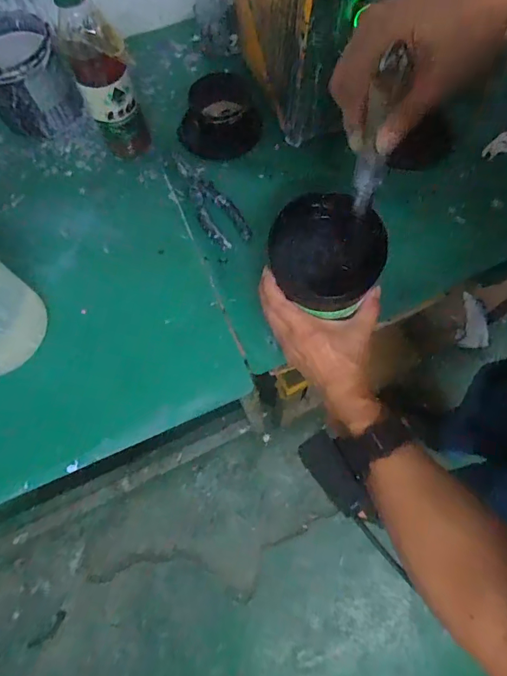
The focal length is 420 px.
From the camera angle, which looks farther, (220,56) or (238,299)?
(220,56)

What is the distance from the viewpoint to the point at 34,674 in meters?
1.14

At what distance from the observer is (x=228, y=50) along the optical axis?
2.171 feet

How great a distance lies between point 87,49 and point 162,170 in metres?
0.17

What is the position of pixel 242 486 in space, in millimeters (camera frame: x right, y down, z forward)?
(-31, 409, 1216)

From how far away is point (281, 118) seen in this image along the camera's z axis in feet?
1.91

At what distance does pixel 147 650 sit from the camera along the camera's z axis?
1.15 meters

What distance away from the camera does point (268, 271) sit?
1.402 ft

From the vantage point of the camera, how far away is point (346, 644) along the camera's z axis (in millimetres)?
1076

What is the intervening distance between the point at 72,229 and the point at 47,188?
8.0 cm

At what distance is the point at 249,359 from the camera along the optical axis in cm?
48.6

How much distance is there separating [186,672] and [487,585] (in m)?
1.12

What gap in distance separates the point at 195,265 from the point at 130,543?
95.0cm

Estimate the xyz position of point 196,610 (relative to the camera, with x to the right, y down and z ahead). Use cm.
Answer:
(-14.7, 70.4, 116.4)

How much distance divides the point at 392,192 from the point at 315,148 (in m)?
0.13

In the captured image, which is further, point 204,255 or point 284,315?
point 204,255

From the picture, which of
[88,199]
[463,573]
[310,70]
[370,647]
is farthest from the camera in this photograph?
[370,647]

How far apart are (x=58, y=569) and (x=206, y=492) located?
1.405 ft

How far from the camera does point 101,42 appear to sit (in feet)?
1.41

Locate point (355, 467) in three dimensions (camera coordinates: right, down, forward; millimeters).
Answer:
(90, 112, 380)

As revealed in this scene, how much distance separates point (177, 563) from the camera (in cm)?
118.5

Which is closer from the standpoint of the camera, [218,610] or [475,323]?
[475,323]

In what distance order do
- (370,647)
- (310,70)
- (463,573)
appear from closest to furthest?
(463,573)
(310,70)
(370,647)
